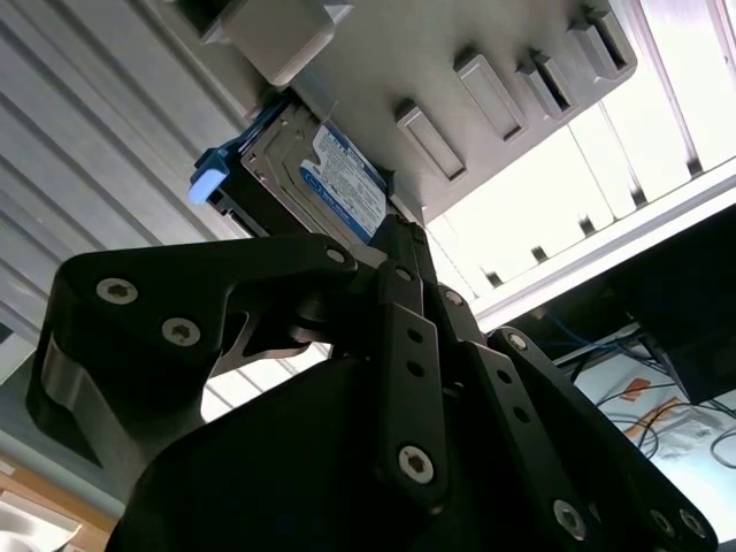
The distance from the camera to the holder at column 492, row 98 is 11.1 inches.
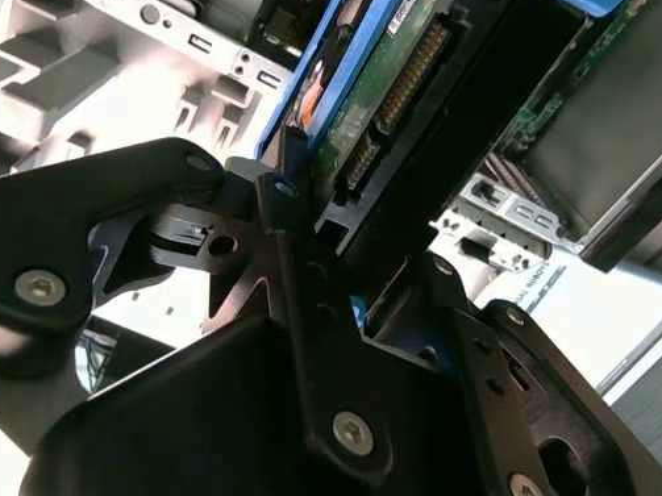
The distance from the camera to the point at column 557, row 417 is 4.2 inches.
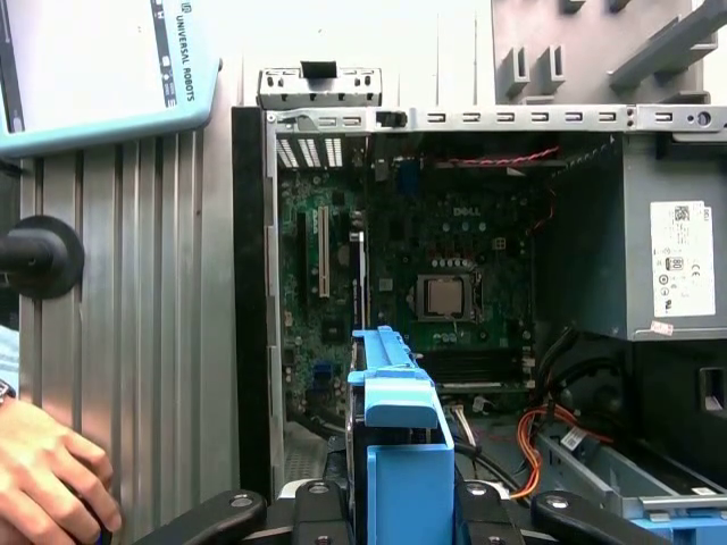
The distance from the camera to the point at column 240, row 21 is 17.7 inches.
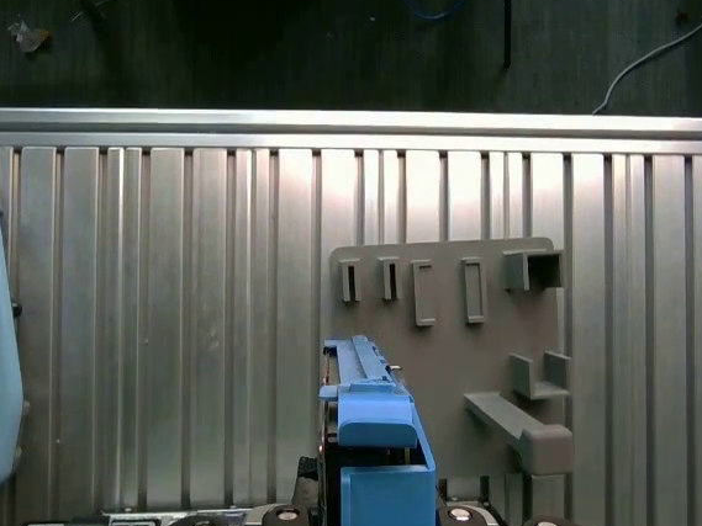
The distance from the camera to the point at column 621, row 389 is 18.3 inches.
